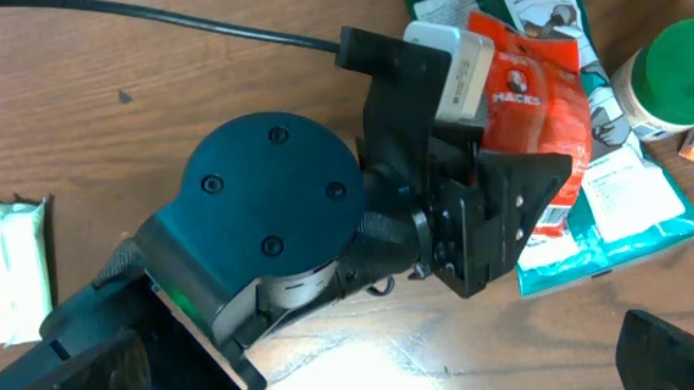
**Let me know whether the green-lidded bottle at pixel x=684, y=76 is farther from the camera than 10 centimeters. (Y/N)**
Y

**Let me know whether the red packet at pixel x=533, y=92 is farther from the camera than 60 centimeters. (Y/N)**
N

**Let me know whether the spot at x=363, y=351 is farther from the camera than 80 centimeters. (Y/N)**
N

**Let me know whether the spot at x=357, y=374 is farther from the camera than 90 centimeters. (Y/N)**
N

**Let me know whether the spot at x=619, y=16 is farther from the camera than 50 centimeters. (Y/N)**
N

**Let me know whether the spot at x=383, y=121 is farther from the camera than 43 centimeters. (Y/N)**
N

